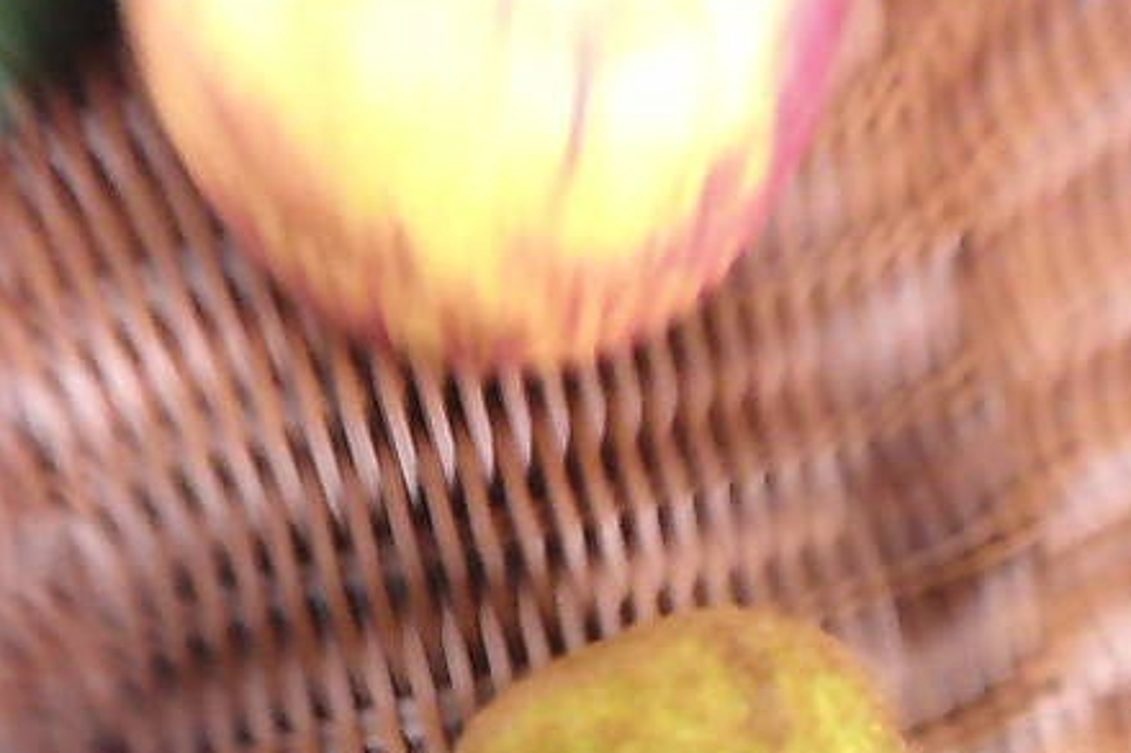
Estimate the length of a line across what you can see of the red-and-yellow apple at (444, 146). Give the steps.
Actual size ≈ 6.1 cm
Edges: (176, 146), (803, 146)
Apparent size = 803 - 176 = 627 px
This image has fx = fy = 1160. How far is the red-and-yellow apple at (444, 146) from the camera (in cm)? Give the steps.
Distance = focal length · actual size / apparent size = 1160 · 6.1 / 627 = 11.3 cm
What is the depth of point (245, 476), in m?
0.161
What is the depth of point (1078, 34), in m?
0.145
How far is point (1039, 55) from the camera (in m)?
0.151
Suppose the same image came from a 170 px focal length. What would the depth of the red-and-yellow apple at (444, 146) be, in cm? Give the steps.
Distance = focal length · actual size / apparent size = 170 · 6.1 / 627 = 1.7 cm
